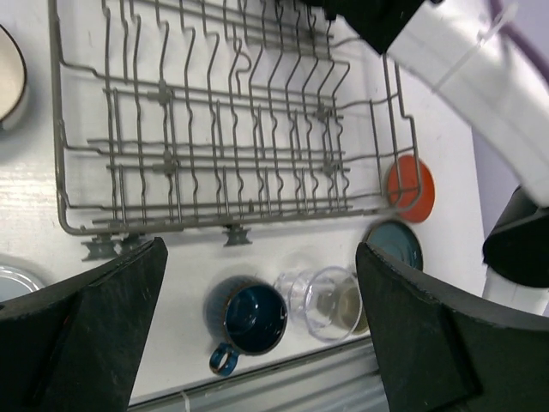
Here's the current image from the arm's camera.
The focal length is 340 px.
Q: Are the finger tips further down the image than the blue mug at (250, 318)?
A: no
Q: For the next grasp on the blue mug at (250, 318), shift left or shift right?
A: left
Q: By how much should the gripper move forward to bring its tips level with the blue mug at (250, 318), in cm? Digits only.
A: 7.6
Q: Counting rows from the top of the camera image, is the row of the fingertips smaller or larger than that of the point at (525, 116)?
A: larger
